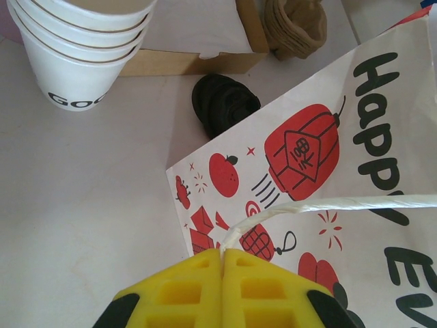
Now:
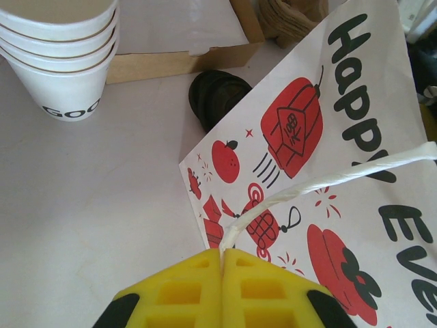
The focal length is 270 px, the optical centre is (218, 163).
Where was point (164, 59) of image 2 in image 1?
[175, 59]
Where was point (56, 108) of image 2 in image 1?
[63, 96]
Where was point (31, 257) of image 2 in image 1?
[23, 252]
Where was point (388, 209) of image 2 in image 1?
moved
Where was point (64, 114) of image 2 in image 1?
[70, 103]
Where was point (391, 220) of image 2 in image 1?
moved
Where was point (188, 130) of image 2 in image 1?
[190, 131]
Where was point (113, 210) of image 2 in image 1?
[111, 207]
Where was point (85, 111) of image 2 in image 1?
[91, 102]
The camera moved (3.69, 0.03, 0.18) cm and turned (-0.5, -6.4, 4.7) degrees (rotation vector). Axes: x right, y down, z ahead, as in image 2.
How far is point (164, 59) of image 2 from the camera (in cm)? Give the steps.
Same point in image 1: (175, 59)
Lens distortion: small
Corrected for the turn = (175, 59) rotated by (0.5, 6.4, -4.7) degrees = (197, 60)
Parallax in x = 197 - 164 = 33 px
Pixels from centre = 197 - 218 = -21 px
Depth = (focal length * move right - pixels from centre * move ahead) / parallax = (270 * 3.69 - (-21) * 0.18) / 33 = (996.3 - (-3.78)) / 33 = 1000.08 / 33 = 30.3 cm
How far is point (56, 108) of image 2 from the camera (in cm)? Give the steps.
Same point in image 1: (63, 96)
Lens distortion: small
Corrected for the turn = (63, 96) rotated by (0.5, 6.4, -4.7) degrees = (96, 108)
Parallax in x = 96 - 56 = 40 px
Pixels from centre = 96 - 218 = -122 px
Depth = (focal length * move right - pixels from centre * move ahead) / parallax = (270 * 3.69 - (-122) * 0.18) / 40 = (996.3 - (-21.96)) / 40 = 1018.26 / 40 = 25.5 cm
